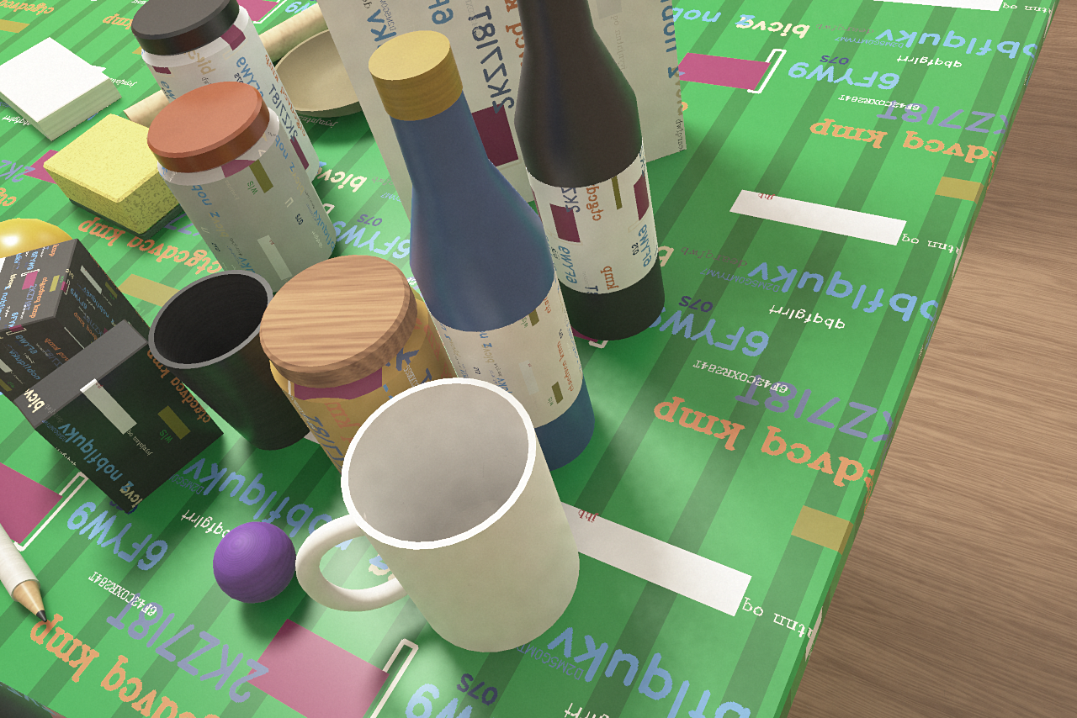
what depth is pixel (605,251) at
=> Approx. 46.8 centimeters
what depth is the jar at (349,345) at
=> Approx. 39.7 centimeters
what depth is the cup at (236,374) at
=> Approx. 46.0 centimeters
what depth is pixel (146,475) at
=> Approx. 51.1 centimeters
